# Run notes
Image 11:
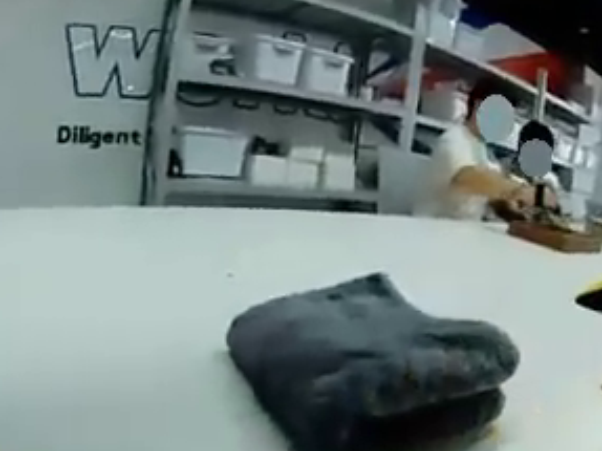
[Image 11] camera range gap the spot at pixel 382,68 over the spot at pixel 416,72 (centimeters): 67
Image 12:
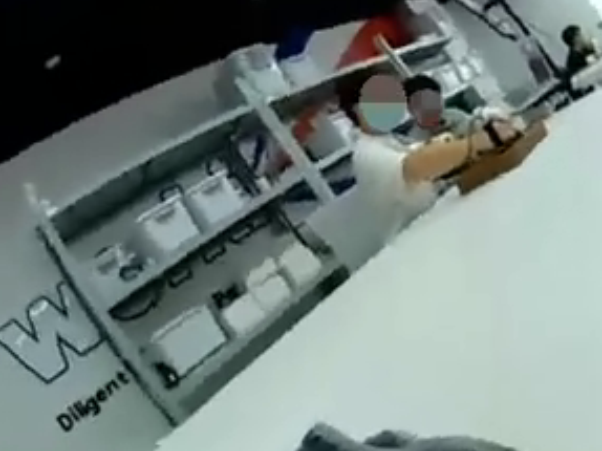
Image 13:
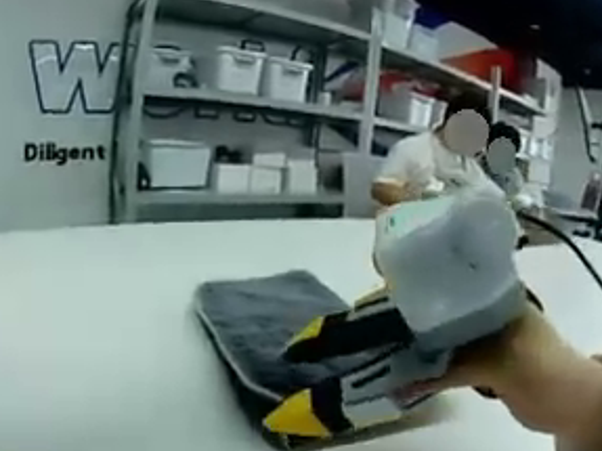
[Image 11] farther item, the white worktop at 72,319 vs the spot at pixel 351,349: white worktop at 72,319
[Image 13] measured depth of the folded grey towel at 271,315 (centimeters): 50
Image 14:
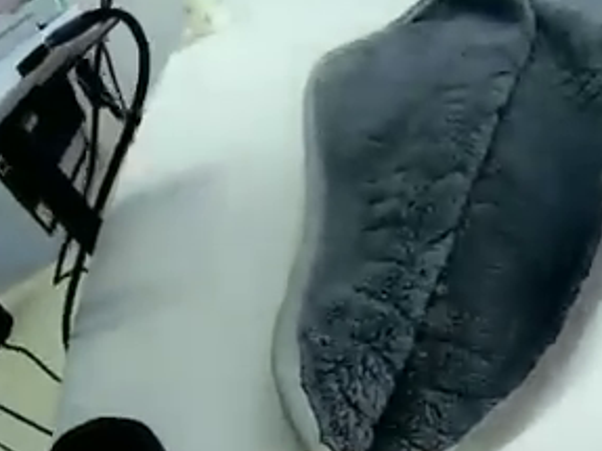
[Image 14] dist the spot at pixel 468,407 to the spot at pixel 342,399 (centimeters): 4
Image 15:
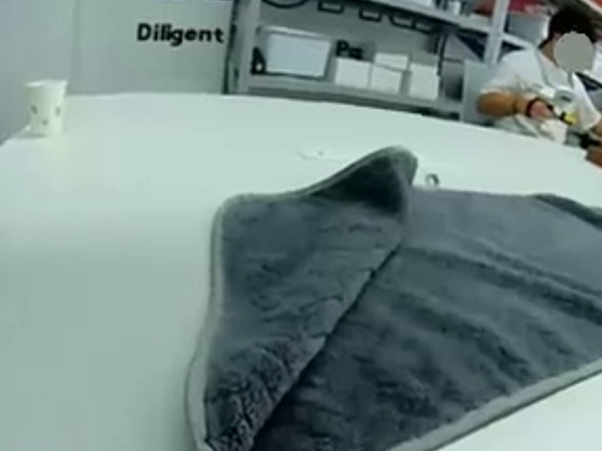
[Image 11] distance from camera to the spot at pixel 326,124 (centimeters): 325
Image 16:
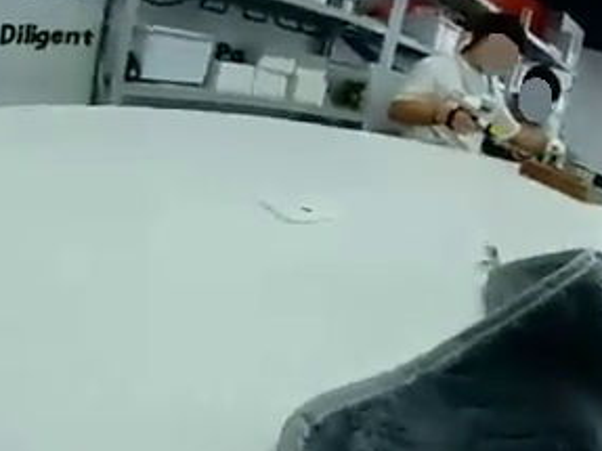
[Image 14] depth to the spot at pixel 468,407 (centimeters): 11
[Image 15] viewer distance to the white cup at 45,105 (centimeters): 59
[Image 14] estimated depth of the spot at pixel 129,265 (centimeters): 24
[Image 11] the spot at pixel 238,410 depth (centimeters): 30
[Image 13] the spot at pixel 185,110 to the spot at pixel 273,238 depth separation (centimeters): 174
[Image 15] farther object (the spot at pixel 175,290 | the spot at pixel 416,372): spot at pixel 175,290
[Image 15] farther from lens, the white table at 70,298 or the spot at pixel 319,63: spot at pixel 319,63
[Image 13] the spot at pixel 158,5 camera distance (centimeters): 227
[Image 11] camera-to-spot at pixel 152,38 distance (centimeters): 253
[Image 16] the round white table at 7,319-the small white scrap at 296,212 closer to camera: round white table
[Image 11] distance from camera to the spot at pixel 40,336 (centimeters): 36
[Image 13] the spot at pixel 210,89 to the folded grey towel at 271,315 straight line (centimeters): 204
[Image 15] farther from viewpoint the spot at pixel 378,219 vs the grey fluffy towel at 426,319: spot at pixel 378,219
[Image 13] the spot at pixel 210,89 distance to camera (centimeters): 230
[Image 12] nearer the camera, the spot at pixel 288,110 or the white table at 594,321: white table at 594,321
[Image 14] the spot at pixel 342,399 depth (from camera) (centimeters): 12
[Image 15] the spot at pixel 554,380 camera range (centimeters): 22
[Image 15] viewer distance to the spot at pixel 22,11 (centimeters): 203
